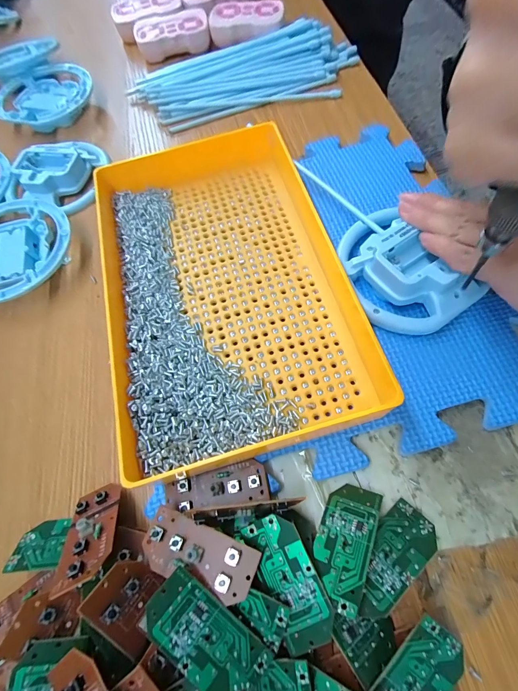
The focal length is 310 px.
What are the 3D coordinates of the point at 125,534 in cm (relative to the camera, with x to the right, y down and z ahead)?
(-7.5, 10.7, 16.8)

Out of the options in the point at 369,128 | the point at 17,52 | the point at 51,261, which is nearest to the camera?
the point at 51,261

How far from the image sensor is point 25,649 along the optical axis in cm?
13.4

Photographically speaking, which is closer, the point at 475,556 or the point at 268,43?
the point at 475,556

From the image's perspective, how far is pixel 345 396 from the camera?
183 millimetres

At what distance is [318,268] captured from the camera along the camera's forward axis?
228mm

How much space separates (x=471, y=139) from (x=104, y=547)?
231 millimetres

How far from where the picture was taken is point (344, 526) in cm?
15.8

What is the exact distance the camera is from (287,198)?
0.263 meters

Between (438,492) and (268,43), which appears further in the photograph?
(268,43)

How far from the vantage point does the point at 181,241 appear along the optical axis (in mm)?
255

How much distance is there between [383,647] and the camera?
0.443 ft

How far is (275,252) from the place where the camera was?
0.783 ft

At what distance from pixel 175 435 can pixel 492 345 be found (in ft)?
0.683

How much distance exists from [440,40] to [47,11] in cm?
220.3

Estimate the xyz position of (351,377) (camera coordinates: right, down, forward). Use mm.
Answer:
(57, 20, 187)

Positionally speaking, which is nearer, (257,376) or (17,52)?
(257,376)

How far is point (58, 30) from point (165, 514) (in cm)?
71.1

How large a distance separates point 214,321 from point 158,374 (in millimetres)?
52

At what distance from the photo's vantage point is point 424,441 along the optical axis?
0.175 metres

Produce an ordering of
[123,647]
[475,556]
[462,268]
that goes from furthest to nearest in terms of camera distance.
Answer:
[462,268]
[475,556]
[123,647]

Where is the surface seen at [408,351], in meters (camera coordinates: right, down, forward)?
(0.100, 0.005, 0.202)

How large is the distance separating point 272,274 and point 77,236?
19.3cm
